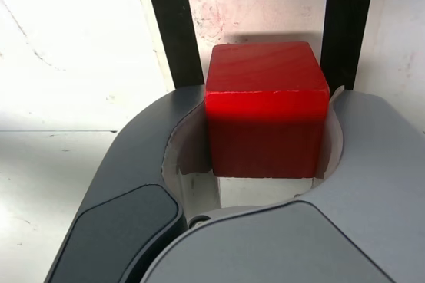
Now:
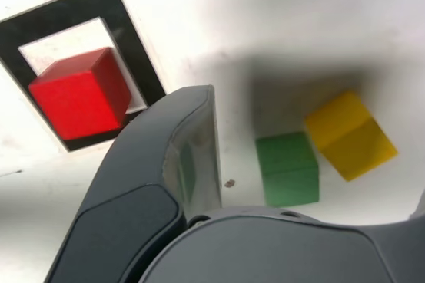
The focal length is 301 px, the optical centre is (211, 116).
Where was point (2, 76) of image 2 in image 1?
[144, 15]
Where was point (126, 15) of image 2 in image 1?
out of view
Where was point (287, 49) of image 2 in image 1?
out of view
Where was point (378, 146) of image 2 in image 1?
out of view
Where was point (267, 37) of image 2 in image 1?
out of view
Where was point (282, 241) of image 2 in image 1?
on the gripper
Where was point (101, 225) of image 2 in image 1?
on the gripper
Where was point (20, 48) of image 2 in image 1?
out of view
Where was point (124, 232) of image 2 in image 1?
on the gripper
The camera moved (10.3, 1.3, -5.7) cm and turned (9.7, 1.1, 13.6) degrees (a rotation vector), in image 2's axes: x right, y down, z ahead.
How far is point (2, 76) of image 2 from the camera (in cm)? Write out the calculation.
In image 1: (144, 15)
Lens distortion: small
With the camera's turn undone = (144, 15) rotated by (-9.7, -1.1, -13.6) degrees = (125, 87)
Shift in x = 125 - 2 = 123 px
Pixels from centre = 125 - 211 = -86 px
Depth = (focal length · move right - pixels from centre · move ahead) / shift = (301 · 10.3 - (-86) · (-5.7)) / 123 = (3100.3 - 490.2) / 123 = 2610.1 / 123 = 21.2 cm
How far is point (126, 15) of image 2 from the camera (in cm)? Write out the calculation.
In image 1: out of view, so can't triangulate
Estimated depth ≈ 18.8 cm
